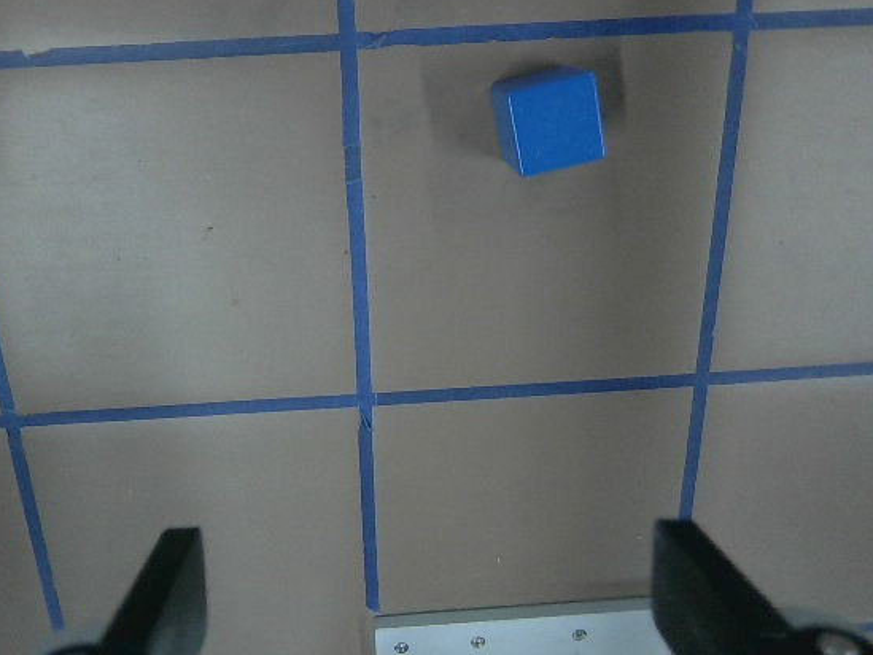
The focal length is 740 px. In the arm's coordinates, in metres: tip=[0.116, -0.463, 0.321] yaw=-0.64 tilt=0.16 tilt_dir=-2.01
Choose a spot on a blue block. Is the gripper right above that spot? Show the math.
Blue block: at (547, 110)
Going straight down, the gripper lands at: (370, 230)
Offset right in the picture ~ 0.097 m
Offset up in the picture ~ 0.075 m
Picture right, in the arm's axes = (cos(yaw), sin(yaw)) = (cos(-0.64), sin(-0.64)) = (0.802, -0.597)
Picture up, in the arm's axes = (-sin(yaw), cos(yaw)) = (0.597, 0.802)
Move = offset right * picture right + offset up * picture up = 0.097 * (0.802, -0.597) + 0.075 * (0.597, 0.802) = (0.123, 0.002) m
New position = tip + move = (0.116, -0.463) + (0.123, 0.002) = (0.239, -0.461) m
Distance to move = sqrt(0.123**2 + 0.002**2) = 0.123 m
Lined up (within 0.02 m)? 0.123 >= 0.02, so no
